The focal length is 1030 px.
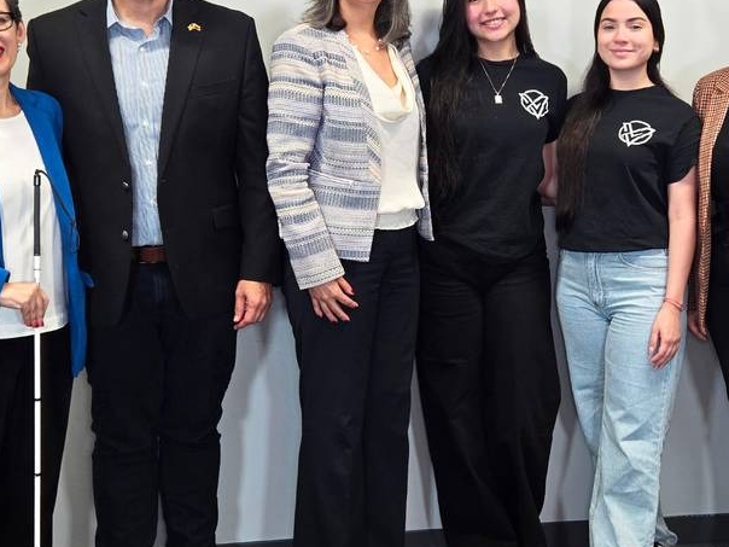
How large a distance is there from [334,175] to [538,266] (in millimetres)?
594

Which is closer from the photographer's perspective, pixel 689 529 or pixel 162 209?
pixel 162 209

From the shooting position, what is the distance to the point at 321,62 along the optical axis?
2339mm

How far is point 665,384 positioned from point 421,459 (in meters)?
0.80

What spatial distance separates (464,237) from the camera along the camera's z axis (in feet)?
8.16

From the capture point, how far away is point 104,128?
7.48 feet

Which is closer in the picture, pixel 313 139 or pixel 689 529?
pixel 313 139

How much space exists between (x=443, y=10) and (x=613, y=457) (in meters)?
1.20

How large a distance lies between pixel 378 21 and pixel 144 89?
582mm

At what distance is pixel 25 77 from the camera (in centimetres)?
265

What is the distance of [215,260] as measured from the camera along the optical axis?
7.84ft

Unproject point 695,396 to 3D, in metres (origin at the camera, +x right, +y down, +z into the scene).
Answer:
(0.98, 0.37, 3.00)

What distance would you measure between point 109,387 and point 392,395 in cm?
66

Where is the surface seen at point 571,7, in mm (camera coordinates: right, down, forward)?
(575, -738, 2818)

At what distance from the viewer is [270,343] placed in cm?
286

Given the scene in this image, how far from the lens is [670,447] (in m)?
3.01

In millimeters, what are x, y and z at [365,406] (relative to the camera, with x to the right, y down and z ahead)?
(3, 321, 2502)

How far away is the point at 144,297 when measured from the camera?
93.8 inches

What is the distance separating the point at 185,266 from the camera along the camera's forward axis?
2.35m

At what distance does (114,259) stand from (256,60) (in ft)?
1.85

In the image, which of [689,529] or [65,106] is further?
[689,529]
